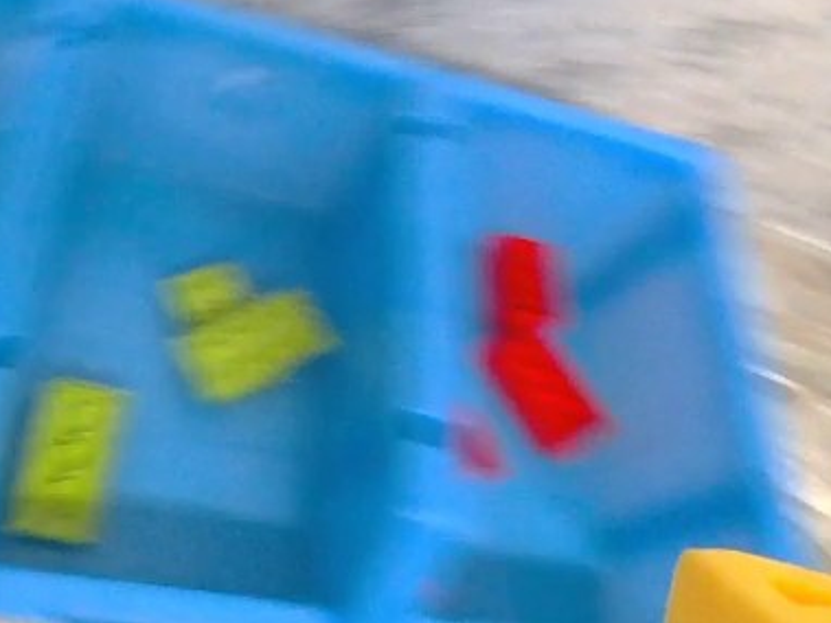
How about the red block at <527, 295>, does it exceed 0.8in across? Yes.
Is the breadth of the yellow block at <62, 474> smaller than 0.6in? No.
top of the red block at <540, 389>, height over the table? Approximately 0.9in.
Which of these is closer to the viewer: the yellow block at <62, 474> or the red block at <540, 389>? The yellow block.
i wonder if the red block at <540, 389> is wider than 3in No.
